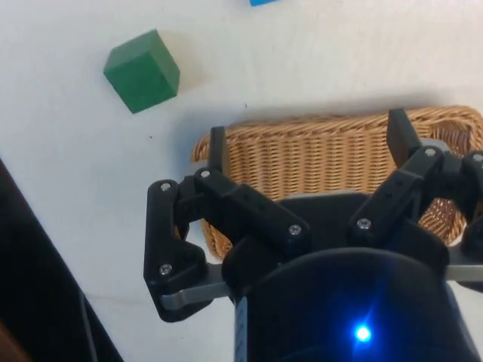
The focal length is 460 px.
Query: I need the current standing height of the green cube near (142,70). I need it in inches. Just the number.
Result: 2.0
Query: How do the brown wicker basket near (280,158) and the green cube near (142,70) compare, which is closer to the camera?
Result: green cube
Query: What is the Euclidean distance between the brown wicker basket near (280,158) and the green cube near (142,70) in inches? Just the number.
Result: 7.5
